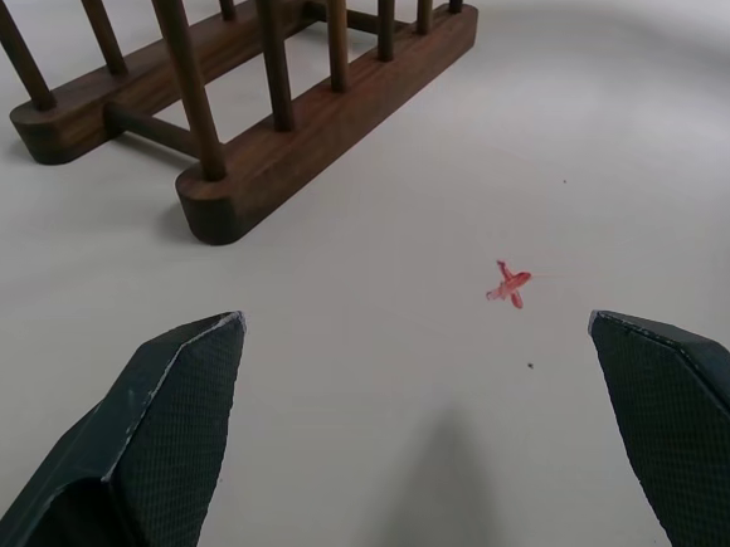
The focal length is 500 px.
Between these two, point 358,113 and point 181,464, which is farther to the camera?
point 358,113

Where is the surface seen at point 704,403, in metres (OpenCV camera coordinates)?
(0.046, 0.018, 0.066)

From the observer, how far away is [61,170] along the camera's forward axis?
0.207 m

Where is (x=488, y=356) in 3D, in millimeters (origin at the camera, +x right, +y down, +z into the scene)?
(35, 24, 140)

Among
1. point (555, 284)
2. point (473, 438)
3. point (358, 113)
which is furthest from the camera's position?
point (358, 113)

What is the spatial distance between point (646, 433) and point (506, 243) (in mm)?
99

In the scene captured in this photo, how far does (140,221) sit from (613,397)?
0.164m

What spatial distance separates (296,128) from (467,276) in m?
0.088

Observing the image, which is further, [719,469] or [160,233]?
[160,233]

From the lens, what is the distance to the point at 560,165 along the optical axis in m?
0.204

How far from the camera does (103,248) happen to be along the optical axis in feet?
0.567

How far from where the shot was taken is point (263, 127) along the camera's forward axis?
192 millimetres

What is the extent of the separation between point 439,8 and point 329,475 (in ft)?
0.863

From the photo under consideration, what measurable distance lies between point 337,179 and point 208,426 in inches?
5.36

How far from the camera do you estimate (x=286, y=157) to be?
7.22 inches

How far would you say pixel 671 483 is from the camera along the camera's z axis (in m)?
0.074

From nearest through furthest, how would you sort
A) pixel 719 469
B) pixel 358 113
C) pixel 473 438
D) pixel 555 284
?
pixel 719 469, pixel 473 438, pixel 555 284, pixel 358 113

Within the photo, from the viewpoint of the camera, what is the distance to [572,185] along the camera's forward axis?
195 mm

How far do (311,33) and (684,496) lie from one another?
300 mm

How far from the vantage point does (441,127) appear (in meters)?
0.227

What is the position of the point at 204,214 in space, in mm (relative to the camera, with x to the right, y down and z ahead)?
(-54, -20, 168)

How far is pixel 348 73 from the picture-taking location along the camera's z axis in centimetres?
21.0

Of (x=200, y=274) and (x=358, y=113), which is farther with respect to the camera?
(x=358, y=113)
